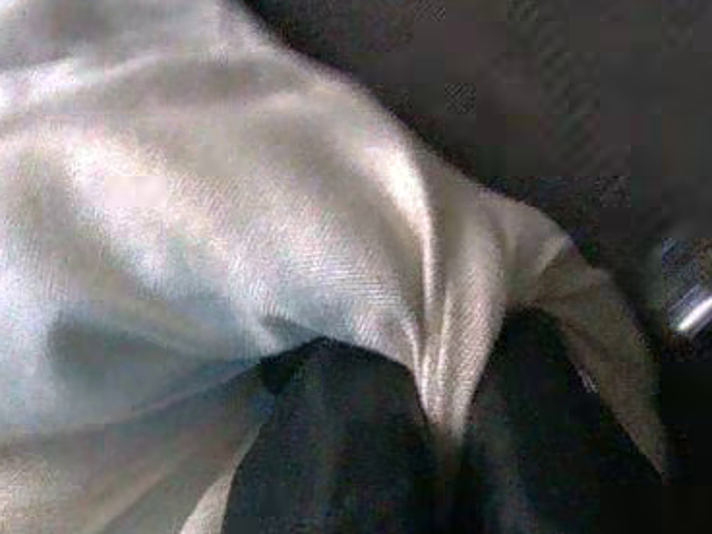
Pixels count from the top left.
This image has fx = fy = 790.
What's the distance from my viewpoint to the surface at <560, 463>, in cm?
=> ~6.4 cm
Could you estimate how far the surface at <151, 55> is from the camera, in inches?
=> ~4.5 in
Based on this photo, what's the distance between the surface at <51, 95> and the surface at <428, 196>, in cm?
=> ~5.5 cm
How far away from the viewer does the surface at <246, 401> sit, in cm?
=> ~9.0 cm
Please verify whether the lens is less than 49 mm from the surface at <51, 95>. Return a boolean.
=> false
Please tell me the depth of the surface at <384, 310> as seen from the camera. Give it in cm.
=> ~7.5 cm
